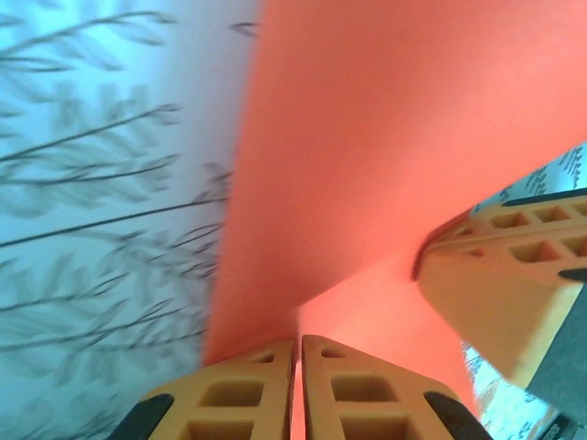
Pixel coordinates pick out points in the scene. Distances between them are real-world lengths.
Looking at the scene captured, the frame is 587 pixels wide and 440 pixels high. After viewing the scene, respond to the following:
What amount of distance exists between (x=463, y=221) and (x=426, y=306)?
0.033m

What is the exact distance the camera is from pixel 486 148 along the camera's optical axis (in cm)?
11.8

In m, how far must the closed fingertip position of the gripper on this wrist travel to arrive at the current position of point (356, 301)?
0.023

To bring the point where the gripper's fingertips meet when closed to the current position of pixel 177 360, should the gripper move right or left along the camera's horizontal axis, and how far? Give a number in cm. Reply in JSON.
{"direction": "left", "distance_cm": 2.5}

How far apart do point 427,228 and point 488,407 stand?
173 mm

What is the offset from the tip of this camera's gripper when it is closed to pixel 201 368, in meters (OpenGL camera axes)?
(-0.021, 0.002, 0.015)

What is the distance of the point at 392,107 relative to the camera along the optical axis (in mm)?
87

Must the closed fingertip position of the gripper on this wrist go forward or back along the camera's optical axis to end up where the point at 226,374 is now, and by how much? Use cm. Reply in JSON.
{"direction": "back", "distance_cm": 2.2}

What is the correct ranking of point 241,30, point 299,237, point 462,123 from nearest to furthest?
point 241,30
point 299,237
point 462,123

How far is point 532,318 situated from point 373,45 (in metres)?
0.075

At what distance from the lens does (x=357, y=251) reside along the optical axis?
96 millimetres

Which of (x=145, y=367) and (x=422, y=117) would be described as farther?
(x=422, y=117)

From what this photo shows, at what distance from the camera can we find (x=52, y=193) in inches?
2.06

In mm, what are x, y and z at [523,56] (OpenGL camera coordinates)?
(73, 51, -111)

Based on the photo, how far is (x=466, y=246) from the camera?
107 mm

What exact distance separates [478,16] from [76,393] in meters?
0.125

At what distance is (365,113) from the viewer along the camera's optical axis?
82 mm

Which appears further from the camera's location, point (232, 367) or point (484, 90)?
point (484, 90)

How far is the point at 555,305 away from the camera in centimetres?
8.4

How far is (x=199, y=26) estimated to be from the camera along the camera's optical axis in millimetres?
57

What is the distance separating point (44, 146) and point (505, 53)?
120mm

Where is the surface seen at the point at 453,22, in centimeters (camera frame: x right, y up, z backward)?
(4.1, 4.9, -8.9)

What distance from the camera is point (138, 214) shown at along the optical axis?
0.061 meters

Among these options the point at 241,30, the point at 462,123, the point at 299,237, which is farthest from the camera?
the point at 462,123

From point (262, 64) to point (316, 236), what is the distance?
0.040 meters

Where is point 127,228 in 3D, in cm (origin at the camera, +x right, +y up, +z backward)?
(-2.7, -0.1, -6.0)
